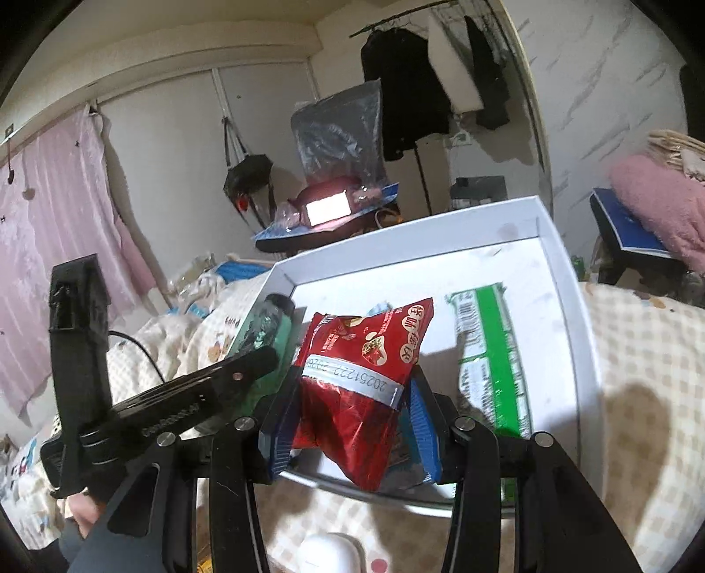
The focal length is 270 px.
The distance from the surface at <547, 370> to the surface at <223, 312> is 0.431 metres.
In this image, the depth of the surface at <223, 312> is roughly 0.406 metres.
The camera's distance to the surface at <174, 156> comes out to 1.086 metres.
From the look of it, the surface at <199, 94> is 1.055 metres from the camera.
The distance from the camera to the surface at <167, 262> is 1.204 metres.
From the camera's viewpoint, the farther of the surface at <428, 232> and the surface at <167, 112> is the surface at <167, 112>.
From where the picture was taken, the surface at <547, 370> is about 0.116 metres away.
